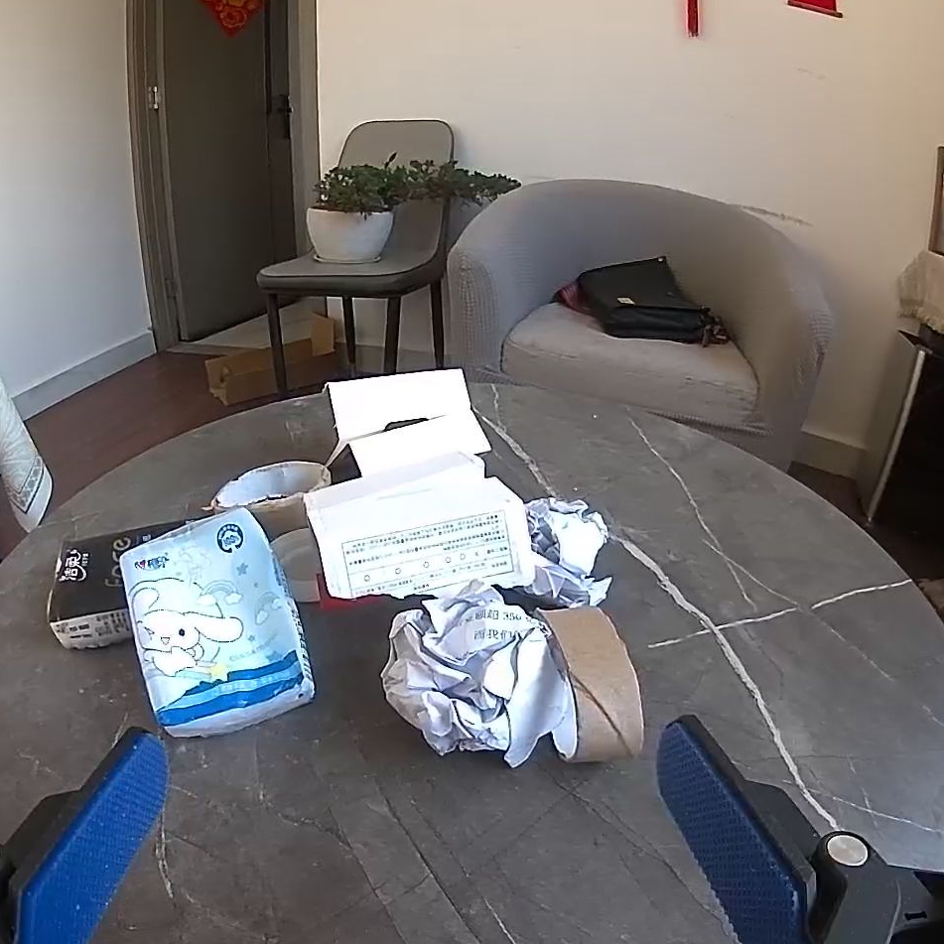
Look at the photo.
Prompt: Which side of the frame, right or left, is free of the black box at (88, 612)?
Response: right

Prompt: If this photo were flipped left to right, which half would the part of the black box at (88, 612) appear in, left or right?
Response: right

